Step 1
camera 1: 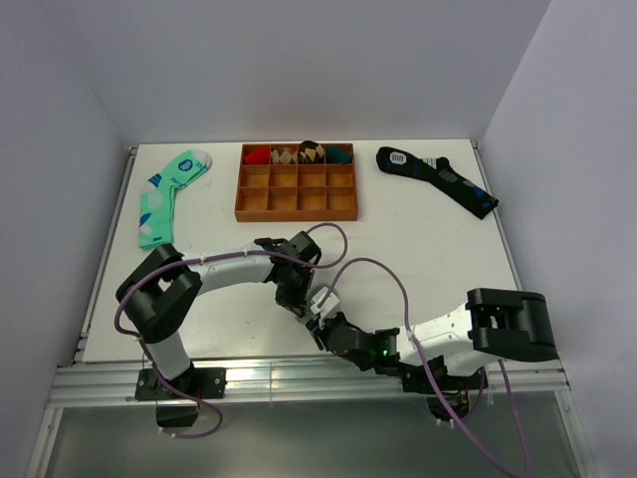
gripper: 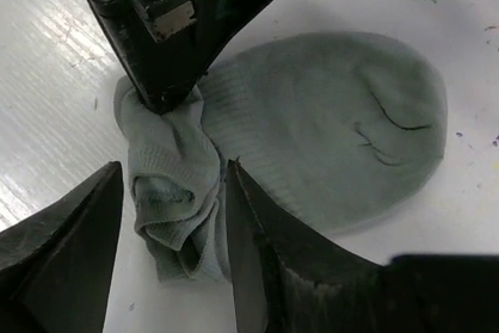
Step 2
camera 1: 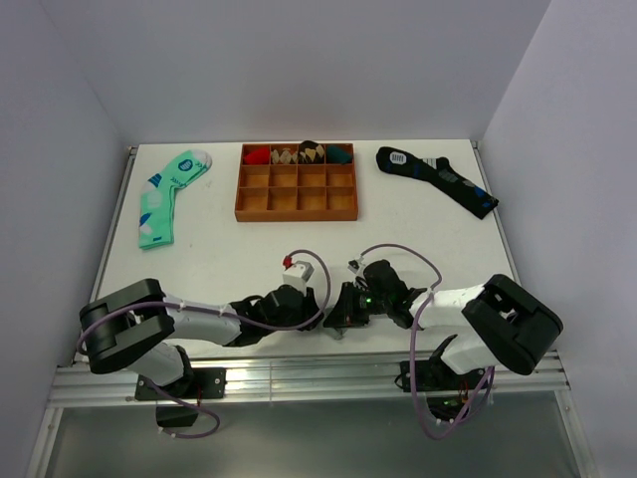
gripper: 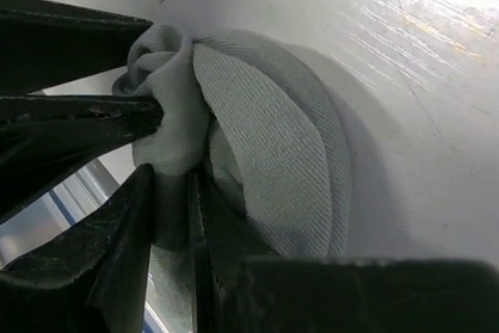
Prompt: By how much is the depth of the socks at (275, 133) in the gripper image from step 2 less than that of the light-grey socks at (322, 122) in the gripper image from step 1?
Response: 73 mm

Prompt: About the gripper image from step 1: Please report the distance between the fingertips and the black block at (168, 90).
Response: 33 mm

